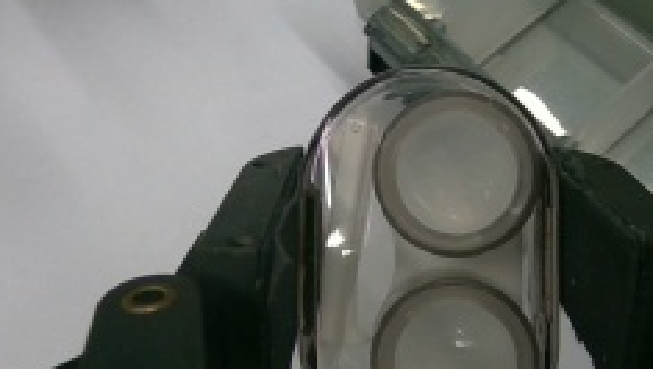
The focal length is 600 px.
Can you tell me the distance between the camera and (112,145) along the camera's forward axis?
0.730 ft

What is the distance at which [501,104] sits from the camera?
0.083 meters

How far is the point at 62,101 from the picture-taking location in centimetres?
23.5

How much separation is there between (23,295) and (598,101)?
0.199 metres

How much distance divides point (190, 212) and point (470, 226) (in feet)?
0.458

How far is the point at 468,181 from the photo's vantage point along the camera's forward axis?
0.272 ft

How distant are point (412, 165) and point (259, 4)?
16.7 cm

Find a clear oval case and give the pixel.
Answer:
[429,270]

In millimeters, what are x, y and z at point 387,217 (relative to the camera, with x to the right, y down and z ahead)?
(9, 5, 84)

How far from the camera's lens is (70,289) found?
0.206 metres

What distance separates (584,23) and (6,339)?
218mm

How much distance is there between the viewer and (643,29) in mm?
190

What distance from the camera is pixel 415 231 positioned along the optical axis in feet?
0.273

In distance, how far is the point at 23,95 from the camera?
0.786ft

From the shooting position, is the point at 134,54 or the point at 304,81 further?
the point at 134,54

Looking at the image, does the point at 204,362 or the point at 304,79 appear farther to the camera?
the point at 304,79

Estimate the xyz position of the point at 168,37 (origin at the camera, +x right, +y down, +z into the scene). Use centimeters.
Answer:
(-6.0, -5.7, 23.5)

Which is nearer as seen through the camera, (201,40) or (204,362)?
(204,362)
